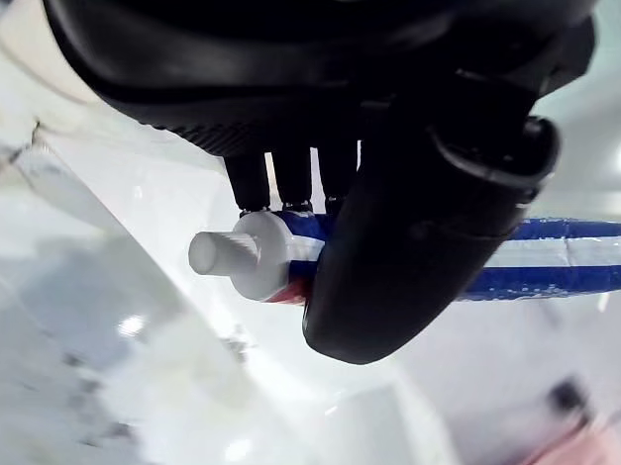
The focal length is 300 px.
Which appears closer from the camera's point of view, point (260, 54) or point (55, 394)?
point (260, 54)

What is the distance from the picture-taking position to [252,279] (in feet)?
0.334

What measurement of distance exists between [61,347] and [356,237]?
0.464 feet

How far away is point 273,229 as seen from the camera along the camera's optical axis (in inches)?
4.13

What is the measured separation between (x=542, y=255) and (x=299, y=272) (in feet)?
0.272

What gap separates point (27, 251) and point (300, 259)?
0.122 meters

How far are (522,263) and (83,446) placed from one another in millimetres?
176

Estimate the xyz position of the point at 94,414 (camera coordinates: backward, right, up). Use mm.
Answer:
(-122, -88, -75)

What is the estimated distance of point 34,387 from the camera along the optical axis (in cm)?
11.4

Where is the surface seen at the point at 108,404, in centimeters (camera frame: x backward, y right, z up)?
(-12.9, -8.7, -7.4)

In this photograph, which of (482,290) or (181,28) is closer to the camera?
(181,28)

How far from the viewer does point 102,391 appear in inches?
5.10

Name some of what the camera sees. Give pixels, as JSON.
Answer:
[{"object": "tube", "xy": [556, 258]}]

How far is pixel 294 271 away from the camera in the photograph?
0.099 metres

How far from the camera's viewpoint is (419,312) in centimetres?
6.1

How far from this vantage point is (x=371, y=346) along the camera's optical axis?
0.074 meters

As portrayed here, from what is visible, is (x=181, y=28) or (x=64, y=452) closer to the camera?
(x=181, y=28)

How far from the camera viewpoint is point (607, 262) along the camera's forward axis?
103mm
